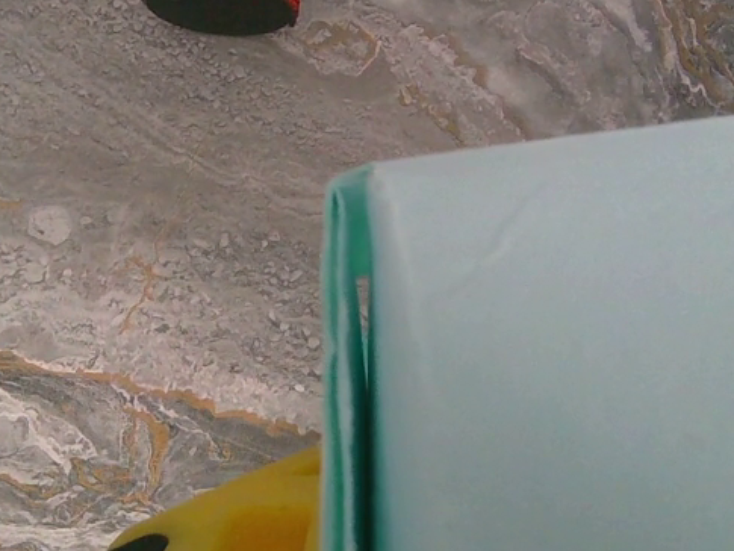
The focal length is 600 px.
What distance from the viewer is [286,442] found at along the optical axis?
0.171 m

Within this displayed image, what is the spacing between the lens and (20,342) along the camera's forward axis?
0.154 meters

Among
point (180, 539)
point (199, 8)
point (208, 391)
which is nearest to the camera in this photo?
point (180, 539)

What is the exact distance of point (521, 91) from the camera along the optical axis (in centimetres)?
18.6

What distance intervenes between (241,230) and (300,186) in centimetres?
2.1

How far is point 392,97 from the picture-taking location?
176 mm

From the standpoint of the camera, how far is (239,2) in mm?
140

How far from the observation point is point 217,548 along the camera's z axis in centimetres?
6.2

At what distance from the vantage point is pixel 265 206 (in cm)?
16.8

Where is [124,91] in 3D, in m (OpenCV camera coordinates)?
(-0.066, -0.050, 0.159)

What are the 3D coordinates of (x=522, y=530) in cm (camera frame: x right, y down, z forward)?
(1.4, 2.3, 5.5)

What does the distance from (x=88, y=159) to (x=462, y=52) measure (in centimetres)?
11.3

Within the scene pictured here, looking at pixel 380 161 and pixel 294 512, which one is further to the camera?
pixel 380 161

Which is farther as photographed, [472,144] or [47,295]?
[472,144]

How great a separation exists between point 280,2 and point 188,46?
0.121 ft

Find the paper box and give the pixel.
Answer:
(604, 373)

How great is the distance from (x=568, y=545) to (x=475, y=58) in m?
0.159

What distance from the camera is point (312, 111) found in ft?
0.560
